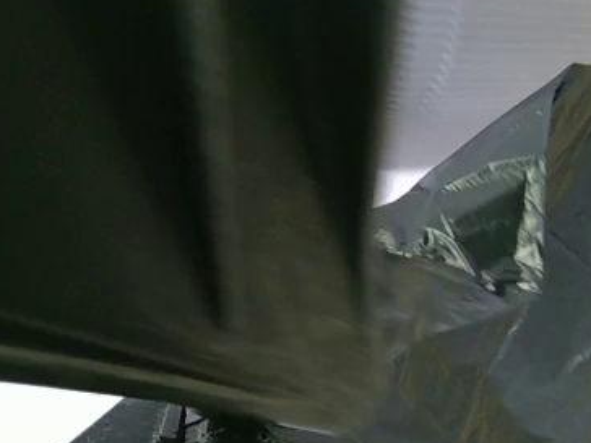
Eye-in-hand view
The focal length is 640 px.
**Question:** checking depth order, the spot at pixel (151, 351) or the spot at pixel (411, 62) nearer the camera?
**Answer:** spot at pixel (151, 351)

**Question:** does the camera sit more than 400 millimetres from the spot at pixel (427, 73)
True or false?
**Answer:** false

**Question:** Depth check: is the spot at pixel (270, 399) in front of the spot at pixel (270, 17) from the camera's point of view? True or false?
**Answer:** false

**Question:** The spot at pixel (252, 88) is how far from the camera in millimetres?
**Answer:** 62

